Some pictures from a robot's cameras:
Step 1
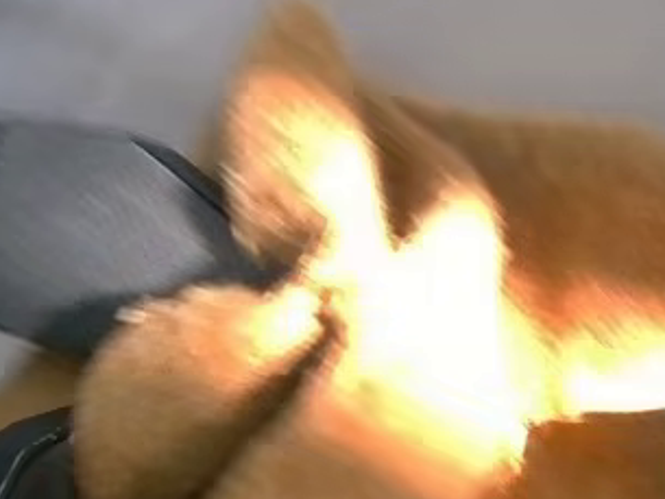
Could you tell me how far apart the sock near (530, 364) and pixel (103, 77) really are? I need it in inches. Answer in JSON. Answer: {"answer_in": 4.6}
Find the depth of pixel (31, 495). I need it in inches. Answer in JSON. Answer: {"answer_in": 2.8}
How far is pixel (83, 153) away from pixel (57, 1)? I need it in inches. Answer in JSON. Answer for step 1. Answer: {"answer_in": 3.6}
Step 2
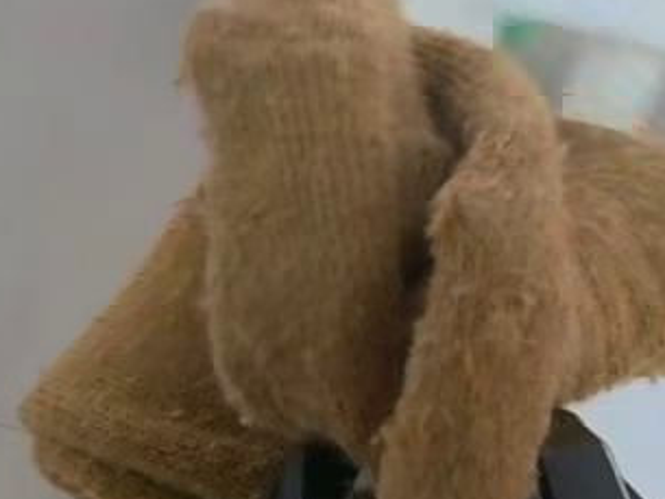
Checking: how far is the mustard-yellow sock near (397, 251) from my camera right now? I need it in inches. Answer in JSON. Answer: {"answer_in": 2.9}
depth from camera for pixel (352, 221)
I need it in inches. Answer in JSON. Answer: {"answer_in": 2.9}
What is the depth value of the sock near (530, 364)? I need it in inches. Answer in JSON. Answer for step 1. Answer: {"answer_in": 3.7}
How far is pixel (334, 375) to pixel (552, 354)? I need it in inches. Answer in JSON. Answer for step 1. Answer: {"answer_in": 1.1}
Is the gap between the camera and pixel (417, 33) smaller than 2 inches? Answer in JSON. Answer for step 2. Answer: {"answer": false}
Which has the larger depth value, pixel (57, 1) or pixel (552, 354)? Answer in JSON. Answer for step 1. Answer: {"answer": "pixel (57, 1)"}
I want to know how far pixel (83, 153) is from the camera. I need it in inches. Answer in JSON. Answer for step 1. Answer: {"answer_in": 4.6}
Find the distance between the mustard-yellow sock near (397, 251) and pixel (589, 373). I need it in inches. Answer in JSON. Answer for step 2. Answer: {"answer_in": 0.9}
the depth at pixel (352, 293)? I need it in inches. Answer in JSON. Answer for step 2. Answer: {"answer_in": 2.8}
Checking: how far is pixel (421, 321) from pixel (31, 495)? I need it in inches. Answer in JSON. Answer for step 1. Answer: {"answer_in": 1.6}
